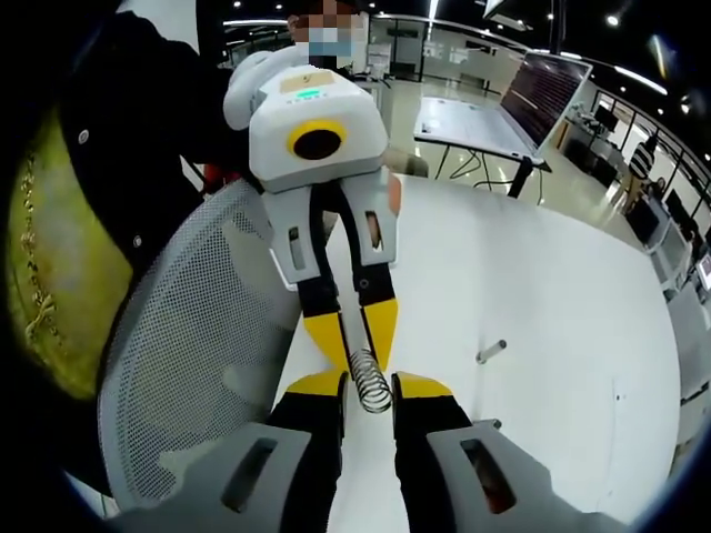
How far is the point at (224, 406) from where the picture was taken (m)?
0.222 metres

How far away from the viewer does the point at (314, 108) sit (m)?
0.073 metres

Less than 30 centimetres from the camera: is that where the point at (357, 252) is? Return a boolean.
True

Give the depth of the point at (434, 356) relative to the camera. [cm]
27.4 centimetres

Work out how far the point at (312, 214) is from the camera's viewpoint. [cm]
13.9 centimetres

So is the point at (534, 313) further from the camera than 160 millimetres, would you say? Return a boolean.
True

